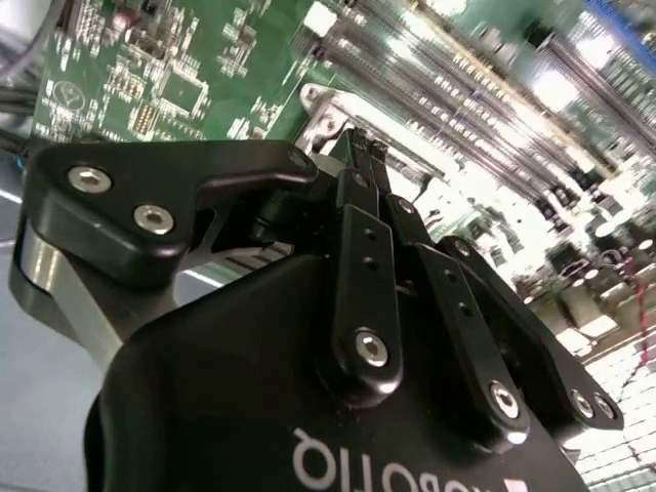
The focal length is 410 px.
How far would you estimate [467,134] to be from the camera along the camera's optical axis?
17.8 centimetres

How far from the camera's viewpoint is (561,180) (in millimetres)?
191

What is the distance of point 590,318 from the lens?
0.223 metres

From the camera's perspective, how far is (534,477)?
0.243 feet

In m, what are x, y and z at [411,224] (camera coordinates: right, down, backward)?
(0.026, -0.006, -0.125)

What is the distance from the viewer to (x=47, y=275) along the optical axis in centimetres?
7.8

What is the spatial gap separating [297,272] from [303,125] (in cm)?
10.6

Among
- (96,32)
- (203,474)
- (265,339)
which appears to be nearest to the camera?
(203,474)

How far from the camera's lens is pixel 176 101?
6.73 inches

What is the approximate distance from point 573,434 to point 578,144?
14.1 cm

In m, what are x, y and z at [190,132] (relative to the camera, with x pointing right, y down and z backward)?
(-0.060, -0.050, -0.181)

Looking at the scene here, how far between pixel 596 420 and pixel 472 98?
12.6 cm

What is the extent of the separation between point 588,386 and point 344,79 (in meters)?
0.133

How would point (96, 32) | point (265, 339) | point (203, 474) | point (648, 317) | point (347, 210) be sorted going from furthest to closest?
point (648, 317), point (96, 32), point (347, 210), point (265, 339), point (203, 474)

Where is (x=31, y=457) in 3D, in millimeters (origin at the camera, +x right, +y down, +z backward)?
(-205, 148, -279)

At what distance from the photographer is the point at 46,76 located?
6.49 inches

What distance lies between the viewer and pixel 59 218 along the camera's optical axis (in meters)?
0.069

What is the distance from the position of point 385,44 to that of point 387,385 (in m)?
0.132

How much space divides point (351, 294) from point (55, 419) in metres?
0.322

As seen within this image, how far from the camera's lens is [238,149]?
4.16 inches

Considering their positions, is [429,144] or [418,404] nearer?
[418,404]

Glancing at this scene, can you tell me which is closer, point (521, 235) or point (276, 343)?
point (276, 343)

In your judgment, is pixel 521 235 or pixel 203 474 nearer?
pixel 203 474
